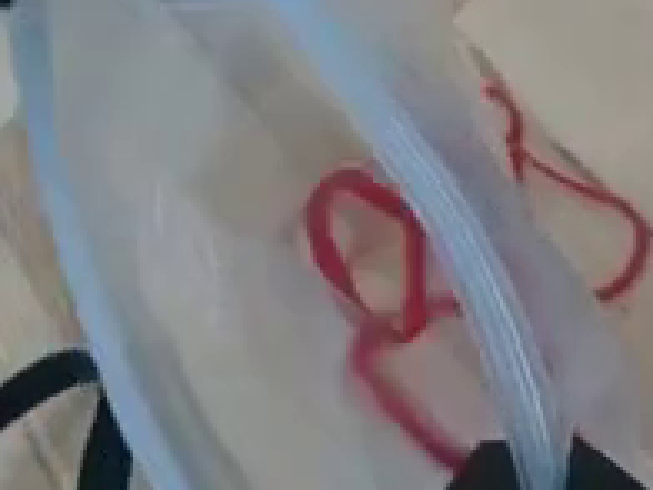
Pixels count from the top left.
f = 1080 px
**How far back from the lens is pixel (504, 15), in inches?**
Maybe 12.3 in.

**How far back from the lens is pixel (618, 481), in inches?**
Maybe 3.4 in.

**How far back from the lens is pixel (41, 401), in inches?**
Maybe 14.3 in.

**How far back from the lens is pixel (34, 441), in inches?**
Maybe 14.3 in.

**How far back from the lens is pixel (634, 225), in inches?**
Maybe 10.3 in.

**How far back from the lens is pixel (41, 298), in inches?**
Maybe 15.4 in.

